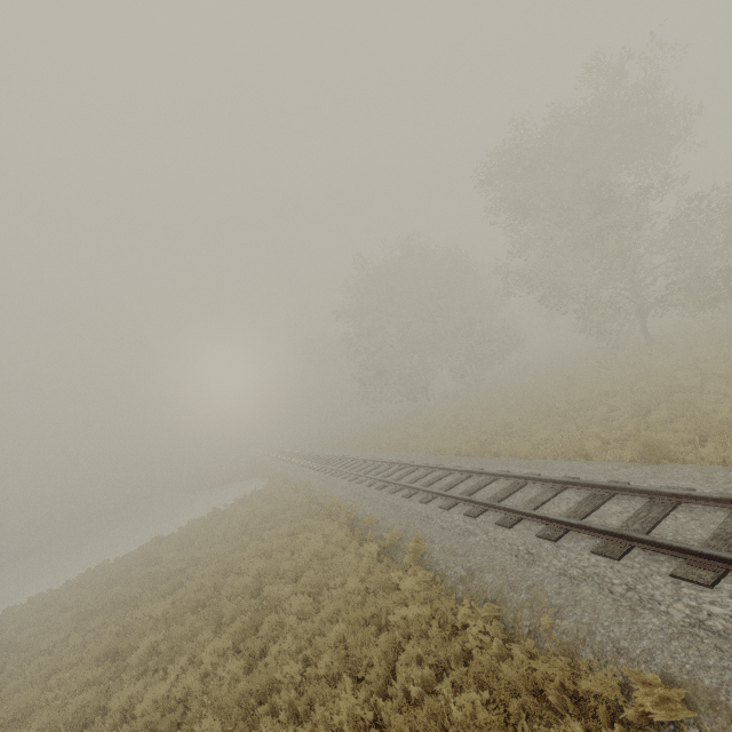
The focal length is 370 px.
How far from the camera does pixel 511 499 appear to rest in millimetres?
9508

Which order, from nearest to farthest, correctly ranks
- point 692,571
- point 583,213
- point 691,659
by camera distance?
point 691,659 < point 692,571 < point 583,213

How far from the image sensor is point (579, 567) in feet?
20.2

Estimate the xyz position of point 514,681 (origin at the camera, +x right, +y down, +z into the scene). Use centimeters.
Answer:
(205, 437, 507)

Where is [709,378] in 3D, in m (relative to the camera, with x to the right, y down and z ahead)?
(13.05, 0.46, 13.90)

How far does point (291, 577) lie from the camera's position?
36.9 ft

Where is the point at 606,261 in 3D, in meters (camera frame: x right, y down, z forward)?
(13.33, -5.79, 20.27)

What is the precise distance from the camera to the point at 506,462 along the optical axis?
42.0 ft

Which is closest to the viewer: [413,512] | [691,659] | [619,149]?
[691,659]

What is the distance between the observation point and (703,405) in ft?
36.3

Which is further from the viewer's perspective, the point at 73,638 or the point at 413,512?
the point at 73,638

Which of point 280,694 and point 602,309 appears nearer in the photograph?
point 280,694

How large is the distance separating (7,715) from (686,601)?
48.7 ft

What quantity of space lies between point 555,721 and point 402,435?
22698mm

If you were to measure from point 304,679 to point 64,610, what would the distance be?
17.1 metres

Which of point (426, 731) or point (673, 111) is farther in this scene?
point (673, 111)

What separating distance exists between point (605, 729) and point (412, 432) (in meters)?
23.6

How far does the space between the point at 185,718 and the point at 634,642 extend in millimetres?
7330

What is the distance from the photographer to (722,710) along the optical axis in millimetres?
3662
